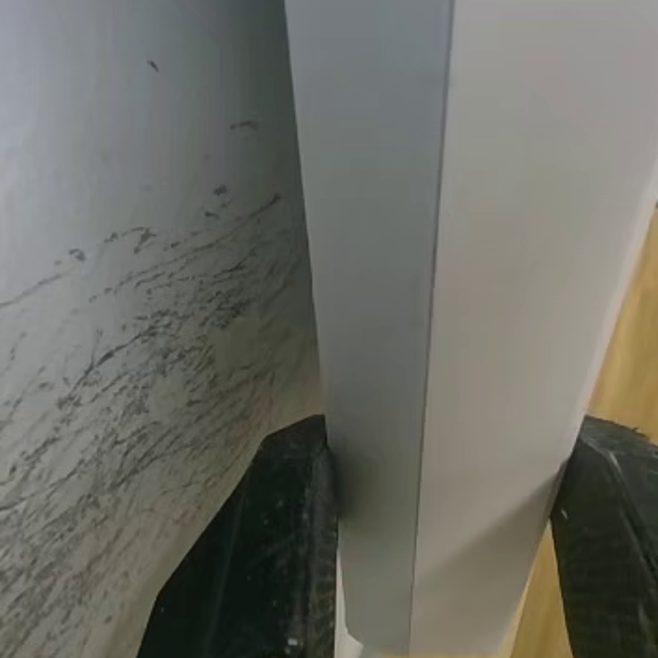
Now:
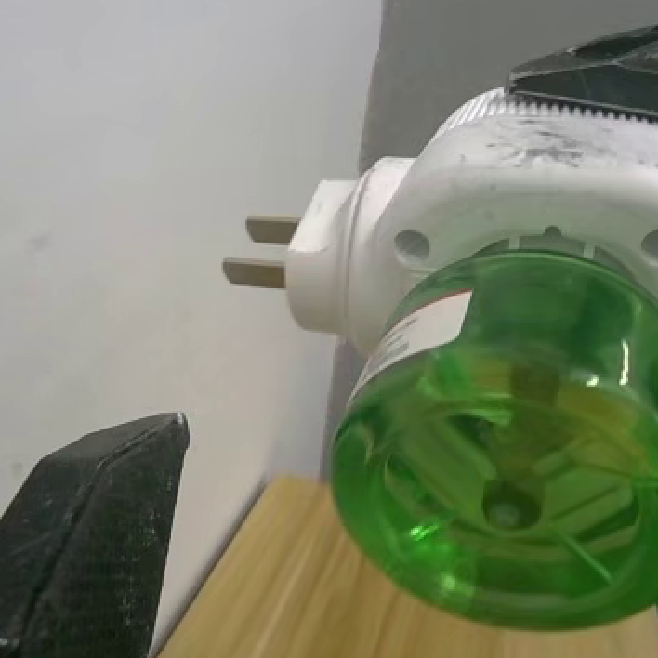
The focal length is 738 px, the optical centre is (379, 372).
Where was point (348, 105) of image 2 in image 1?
out of view
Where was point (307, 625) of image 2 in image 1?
[628, 312]
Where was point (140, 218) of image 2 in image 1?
out of view
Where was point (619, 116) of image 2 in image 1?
out of view
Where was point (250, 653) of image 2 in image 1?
hidden
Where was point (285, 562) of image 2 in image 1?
hidden
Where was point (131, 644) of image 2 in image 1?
on the gripper
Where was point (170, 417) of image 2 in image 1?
on the gripper
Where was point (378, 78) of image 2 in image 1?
out of view
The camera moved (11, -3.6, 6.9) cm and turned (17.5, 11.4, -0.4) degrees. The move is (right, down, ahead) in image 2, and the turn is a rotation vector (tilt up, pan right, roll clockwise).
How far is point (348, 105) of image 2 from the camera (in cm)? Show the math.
Match in image 1: out of view, so can't triangulate
Depth by eye ≈ 56.6 cm
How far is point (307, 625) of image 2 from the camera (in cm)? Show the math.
Match in image 1: (628, 312)
Lens distortion: small
With the camera's turn undone = (628, 312) rotated by (-17.5, -11.4, 0.4) degrees = (475, 540)
Disparity in x = 475 − 307 = 168 px
Pixels from centre = 475 − 379 = 96 px
Depth = (focal length × move right − pixels from centre × move ahead) ÷ disparity = (738 × 11 − 96 × 6.9) ÷ 168 = (8118 − 662.4) ÷ 168 = 7455.6 ÷ 168 = 44.4 cm
